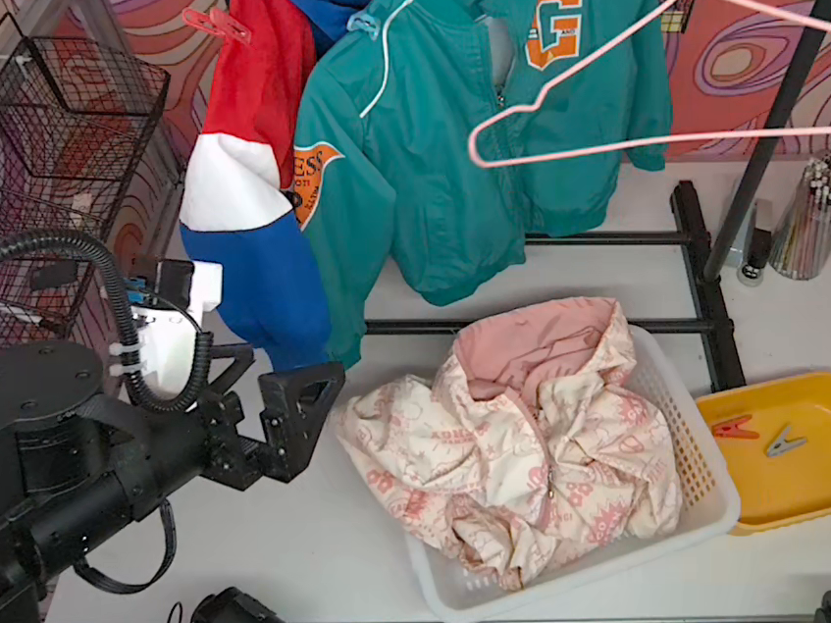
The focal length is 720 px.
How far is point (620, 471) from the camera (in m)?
0.79
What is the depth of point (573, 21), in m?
0.74
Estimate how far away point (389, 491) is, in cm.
75.0
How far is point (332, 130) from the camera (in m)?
0.63
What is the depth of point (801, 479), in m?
0.88
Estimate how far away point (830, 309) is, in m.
1.05
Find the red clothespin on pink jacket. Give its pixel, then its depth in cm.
(734, 427), 91.8 cm
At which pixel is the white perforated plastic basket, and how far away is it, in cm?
(708, 509), 79.7 cm
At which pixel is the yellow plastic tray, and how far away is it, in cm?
(791, 449), 90.7 cm
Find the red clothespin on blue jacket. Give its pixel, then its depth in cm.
(229, 26), 54.8 cm
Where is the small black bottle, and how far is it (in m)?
(759, 248), 1.055 m
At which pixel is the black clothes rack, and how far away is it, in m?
(715, 258), 0.994 m
